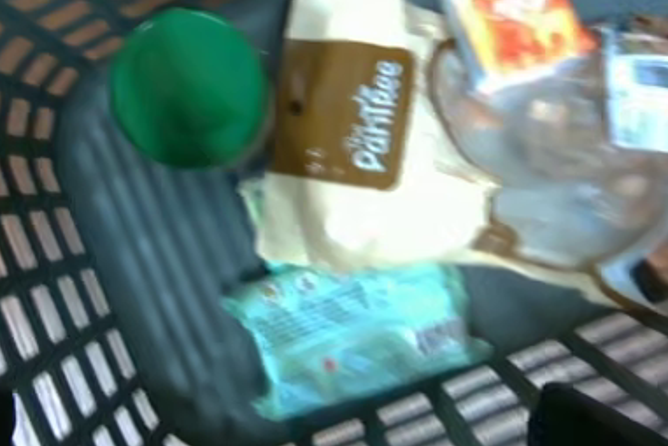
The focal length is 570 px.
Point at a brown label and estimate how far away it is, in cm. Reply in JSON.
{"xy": [356, 134], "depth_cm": 27.3}
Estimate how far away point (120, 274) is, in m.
0.326
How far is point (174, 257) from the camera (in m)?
0.327
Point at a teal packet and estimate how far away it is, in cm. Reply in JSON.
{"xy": [351, 332], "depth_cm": 29.3}
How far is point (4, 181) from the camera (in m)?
0.264
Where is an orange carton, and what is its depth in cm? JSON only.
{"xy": [507, 4], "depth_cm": 28.2}
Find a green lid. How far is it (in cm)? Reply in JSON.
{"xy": [188, 86], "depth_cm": 23.6}
